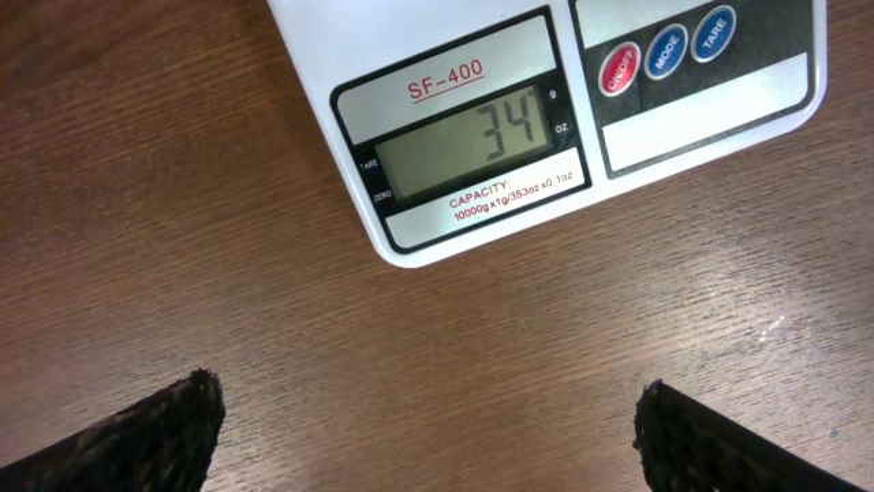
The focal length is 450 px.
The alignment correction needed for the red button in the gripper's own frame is 0.056 meters to the right and 0.062 meters up.
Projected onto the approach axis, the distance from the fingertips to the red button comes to 0.073 meters.
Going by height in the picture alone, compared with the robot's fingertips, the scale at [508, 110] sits higher.
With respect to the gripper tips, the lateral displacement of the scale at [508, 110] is 0.022 meters to the right.
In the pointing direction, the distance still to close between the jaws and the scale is 0.070 meters.
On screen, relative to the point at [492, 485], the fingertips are higher.
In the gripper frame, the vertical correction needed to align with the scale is 0.050 meters up.
